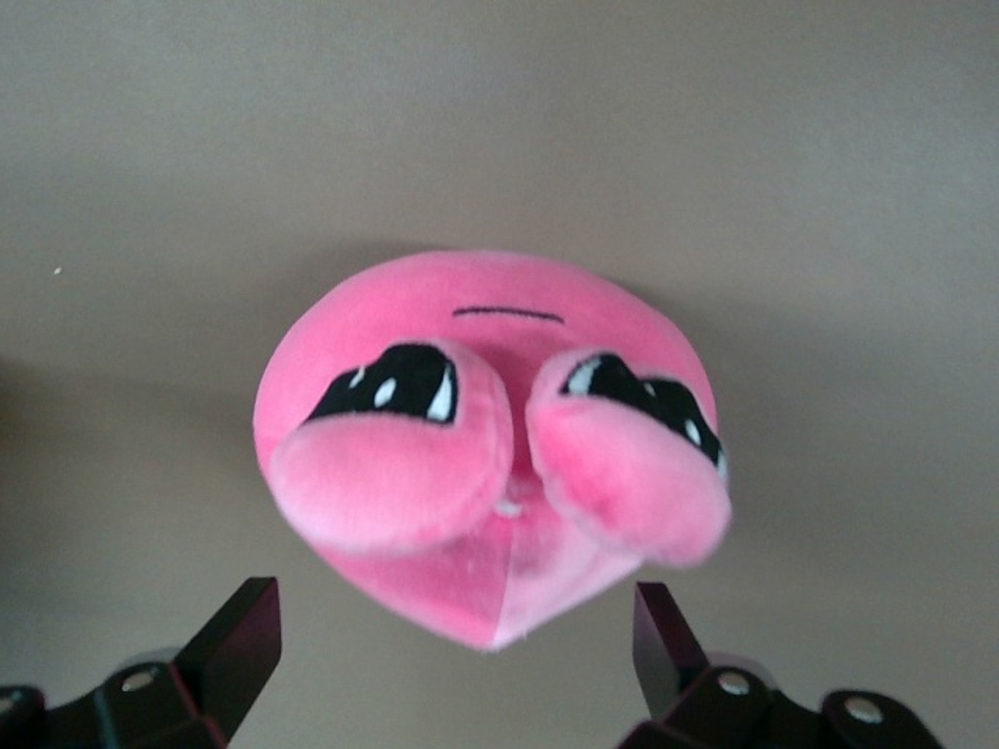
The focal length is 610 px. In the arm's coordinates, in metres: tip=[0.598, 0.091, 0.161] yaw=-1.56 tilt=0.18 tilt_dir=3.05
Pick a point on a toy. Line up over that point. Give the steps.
Toy: pixel (487, 428)
Going straight down, the gripper lands at: (469, 548)
Gap right in the image: about 0.008 m
Gap up in the image: about 0.052 m
Image right, in the arm's axes = (cos(yaw), sin(yaw)) = (cos(-1.56), sin(-1.56)) = (0.011, -1.000)
Image up, in the arm's axes = (-sin(yaw), cos(yaw)) = (1.000, 0.011)
Move = gap right * image right + gap up * image up = 0.008 * (0.011, -1.000) + 0.052 * (1.000, 0.011) = (0.052, -0.007) m
Target = tip + move = (0.598, 0.091) + (0.052, -0.007) = (0.650, 0.084) m
Length of the move = sqrt(0.052^2 + (-0.007)^2) = 0.052 m
Already lined up (within 0.02 m)? 0.052 >= 0.02, so no
